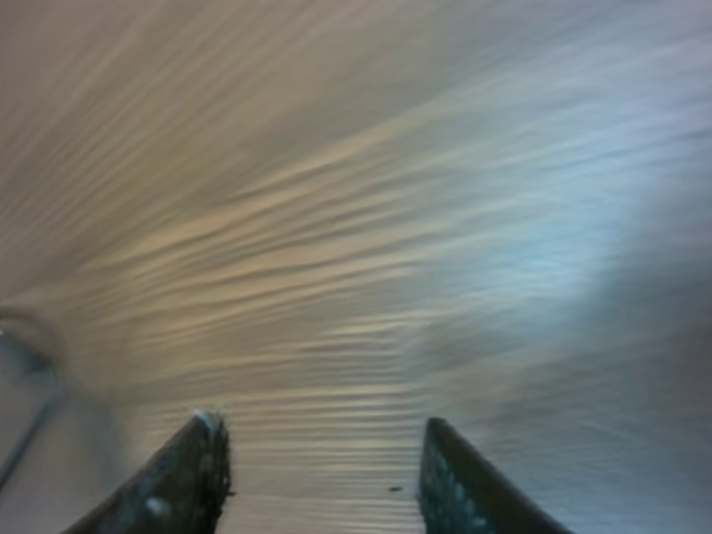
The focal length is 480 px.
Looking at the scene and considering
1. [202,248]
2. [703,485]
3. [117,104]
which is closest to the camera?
[703,485]

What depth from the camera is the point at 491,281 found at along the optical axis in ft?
0.52

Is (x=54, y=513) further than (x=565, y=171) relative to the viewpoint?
Yes

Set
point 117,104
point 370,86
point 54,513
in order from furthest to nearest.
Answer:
point 54,513 > point 117,104 > point 370,86

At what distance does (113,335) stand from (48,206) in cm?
9.3

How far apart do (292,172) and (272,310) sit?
0.06 meters

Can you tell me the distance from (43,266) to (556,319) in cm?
27.6

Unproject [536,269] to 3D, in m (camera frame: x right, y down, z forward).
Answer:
(0.055, 0.001, 0.151)

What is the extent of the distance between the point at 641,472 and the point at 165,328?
19.6cm

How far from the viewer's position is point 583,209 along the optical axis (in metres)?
0.14

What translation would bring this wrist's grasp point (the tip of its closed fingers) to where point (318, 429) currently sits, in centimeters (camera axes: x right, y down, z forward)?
(-1.0, 3.0, 9.5)

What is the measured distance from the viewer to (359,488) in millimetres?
182

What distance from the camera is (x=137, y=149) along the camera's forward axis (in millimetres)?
234

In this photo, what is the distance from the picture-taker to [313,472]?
7.53 inches

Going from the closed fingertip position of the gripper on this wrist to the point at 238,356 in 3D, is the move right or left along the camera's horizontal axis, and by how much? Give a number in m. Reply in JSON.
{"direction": "left", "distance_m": 0.046}

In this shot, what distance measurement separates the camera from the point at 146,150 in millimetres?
231

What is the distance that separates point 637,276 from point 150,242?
20.3 cm

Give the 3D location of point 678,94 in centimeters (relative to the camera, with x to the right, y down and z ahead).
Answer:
(8.7, -4.7, 13.4)

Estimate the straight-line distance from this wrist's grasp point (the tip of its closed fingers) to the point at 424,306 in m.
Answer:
0.08

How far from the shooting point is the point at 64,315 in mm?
266

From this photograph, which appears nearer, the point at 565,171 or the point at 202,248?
the point at 565,171

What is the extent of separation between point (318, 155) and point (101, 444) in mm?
198

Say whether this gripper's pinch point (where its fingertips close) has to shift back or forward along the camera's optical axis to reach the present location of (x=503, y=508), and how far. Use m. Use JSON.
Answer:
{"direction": "back", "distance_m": 0.033}

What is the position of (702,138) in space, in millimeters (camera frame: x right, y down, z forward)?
(92, -34, 132)

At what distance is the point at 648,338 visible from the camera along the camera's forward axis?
0.454 ft

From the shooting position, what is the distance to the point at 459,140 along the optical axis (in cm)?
16.1

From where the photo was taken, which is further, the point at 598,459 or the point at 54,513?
the point at 54,513
